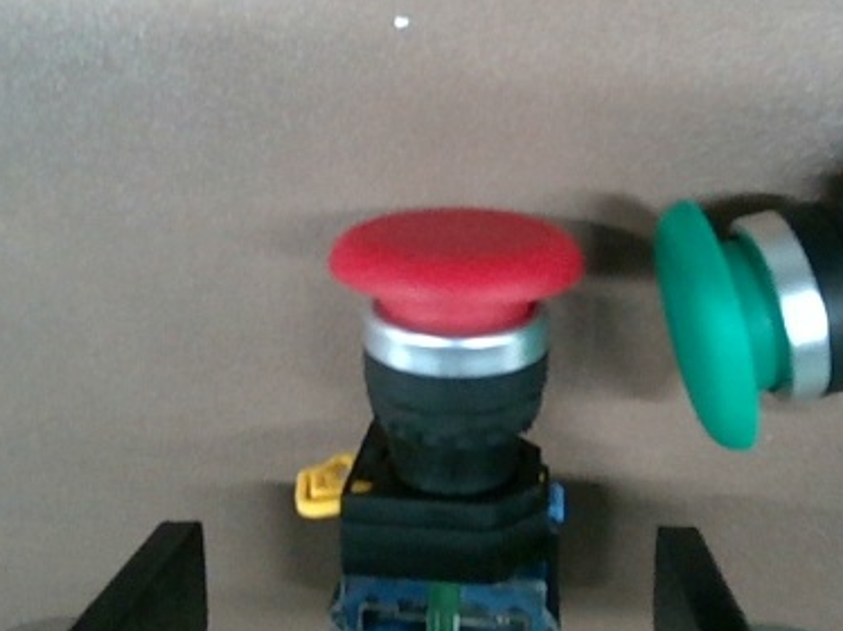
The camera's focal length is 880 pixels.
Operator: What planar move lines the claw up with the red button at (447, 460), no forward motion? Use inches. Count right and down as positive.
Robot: 0.2, -1.3
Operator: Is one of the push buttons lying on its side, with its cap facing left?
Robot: Yes, the one at the right is on its side with its cap facing left.
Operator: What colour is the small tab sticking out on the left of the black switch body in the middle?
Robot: Yellow
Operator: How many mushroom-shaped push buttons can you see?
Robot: Two
